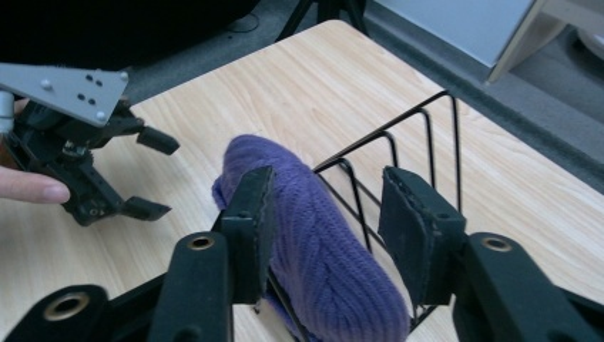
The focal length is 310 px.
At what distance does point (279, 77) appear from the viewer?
0.472 metres

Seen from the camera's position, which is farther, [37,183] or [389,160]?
[389,160]

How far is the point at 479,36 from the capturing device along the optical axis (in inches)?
50.21

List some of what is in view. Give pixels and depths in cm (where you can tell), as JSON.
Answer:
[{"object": "rack", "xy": [428, 113]}, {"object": "hat", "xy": [321, 271], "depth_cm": 14.4}]

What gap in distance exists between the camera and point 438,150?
0.394 meters

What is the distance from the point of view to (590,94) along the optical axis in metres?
1.301

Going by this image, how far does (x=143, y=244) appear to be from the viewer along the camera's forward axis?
0.325 metres

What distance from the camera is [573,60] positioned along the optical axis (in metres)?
1.430

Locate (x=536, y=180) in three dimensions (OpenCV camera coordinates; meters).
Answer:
(0.283, 0.012, 0.370)

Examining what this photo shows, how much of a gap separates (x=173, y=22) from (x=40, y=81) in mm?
1452

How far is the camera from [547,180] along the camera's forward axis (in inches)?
14.57

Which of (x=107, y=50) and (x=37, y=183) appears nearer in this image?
(x=37, y=183)

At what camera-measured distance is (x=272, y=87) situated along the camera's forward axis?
460mm

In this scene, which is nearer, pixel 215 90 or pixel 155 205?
pixel 155 205

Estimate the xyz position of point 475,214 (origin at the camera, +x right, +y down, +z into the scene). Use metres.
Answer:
(0.194, 0.049, 0.344)

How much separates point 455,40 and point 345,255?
1526mm

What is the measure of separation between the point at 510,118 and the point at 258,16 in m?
1.365

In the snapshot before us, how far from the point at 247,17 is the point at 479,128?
163.6cm
